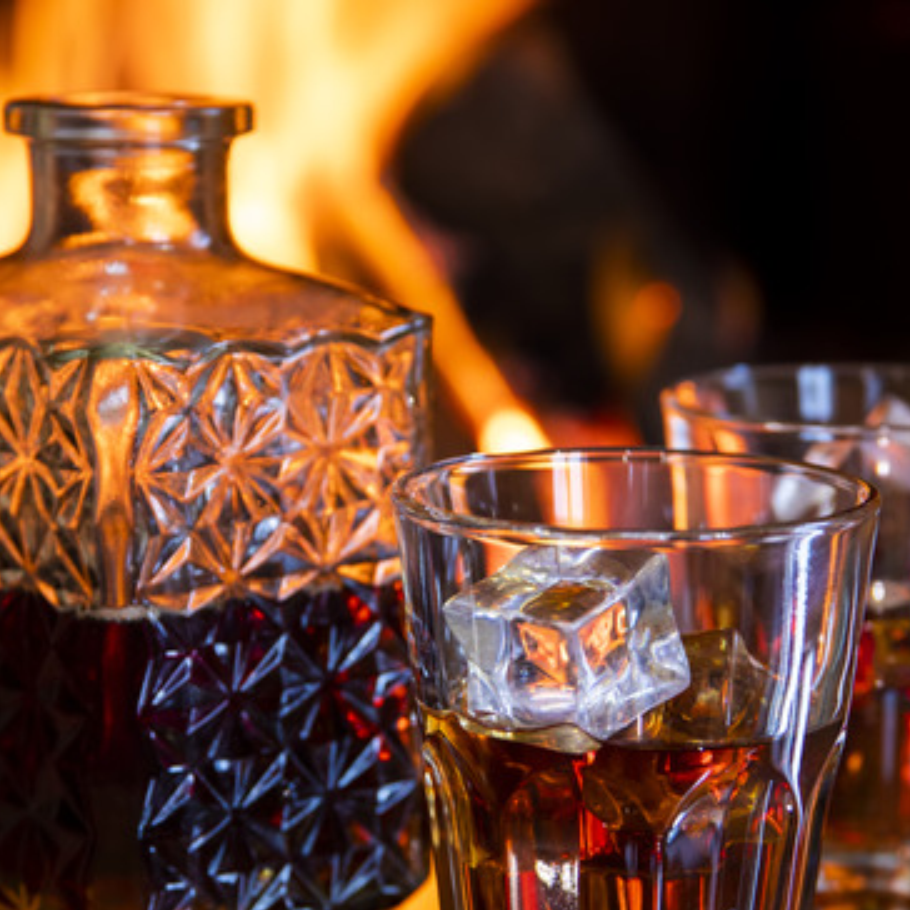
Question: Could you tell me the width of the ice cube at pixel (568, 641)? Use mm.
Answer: 31 millimetres

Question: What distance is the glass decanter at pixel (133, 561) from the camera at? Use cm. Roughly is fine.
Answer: 65 centimetres

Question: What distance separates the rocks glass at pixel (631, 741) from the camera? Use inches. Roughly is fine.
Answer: 24 inches

